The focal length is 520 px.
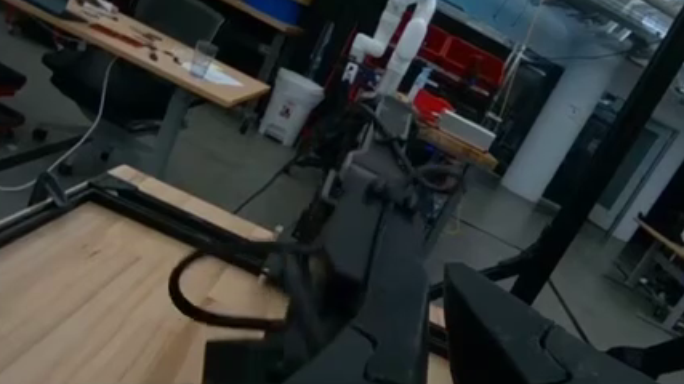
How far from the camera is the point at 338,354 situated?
6.6 cm

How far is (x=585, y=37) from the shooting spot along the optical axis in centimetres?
509.2

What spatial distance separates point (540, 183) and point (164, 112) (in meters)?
4.133

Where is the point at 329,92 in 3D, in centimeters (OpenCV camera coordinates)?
(-10.5, -89.3, 468.9)

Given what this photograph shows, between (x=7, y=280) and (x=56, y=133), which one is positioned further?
(x=56, y=133)

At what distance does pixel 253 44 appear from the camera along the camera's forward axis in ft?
15.049

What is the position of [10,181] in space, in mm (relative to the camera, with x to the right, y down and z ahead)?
(-1472, -45, 2441)

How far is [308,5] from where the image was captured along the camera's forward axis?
4706 millimetres

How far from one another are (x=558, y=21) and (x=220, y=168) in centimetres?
369.7

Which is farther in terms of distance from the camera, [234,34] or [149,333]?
[234,34]

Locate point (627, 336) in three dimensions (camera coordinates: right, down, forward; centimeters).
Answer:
(219.4, 111.7, 377.5)

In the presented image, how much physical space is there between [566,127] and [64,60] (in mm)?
4568

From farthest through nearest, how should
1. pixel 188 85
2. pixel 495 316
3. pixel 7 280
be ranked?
pixel 188 85 > pixel 7 280 > pixel 495 316

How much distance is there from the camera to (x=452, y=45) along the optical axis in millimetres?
4172

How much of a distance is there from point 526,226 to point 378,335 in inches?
212.05

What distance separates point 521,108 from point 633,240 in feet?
6.036

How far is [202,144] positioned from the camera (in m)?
3.856

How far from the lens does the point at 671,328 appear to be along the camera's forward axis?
434.0 centimetres

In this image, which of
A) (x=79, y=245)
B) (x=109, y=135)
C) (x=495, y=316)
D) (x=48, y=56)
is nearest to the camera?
(x=495, y=316)

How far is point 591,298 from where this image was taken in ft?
14.023

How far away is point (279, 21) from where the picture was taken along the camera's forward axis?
431.4 cm

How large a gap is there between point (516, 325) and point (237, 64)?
479.2 centimetres

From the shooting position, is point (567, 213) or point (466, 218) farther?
point (466, 218)
